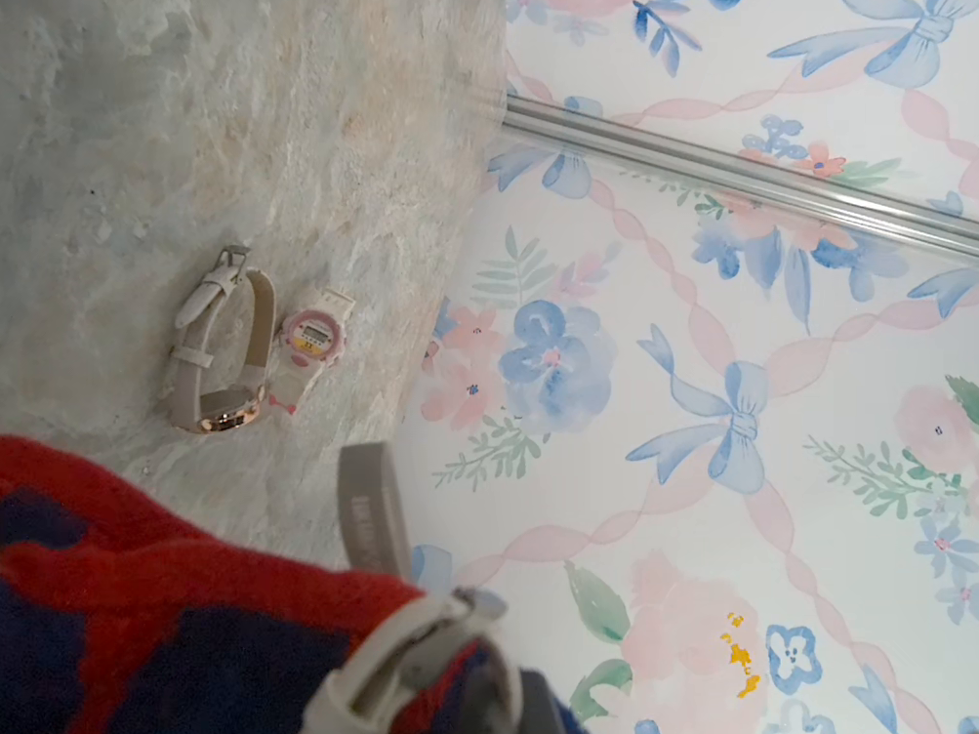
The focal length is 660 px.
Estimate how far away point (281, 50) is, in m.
0.269
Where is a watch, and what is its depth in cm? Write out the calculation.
Location: (219, 410)
Edges: (210, 432), (234, 245)
Apparent span = sqrt((234 - 210)^2 + (432 - 245)^2) = 189 px
Real span: about 7.1 cm
Depth = focal length * real span / apparent span = 660 * 7.1 / 189 = 24.8 cm
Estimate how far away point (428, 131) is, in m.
0.498
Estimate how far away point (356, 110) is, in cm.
35.9
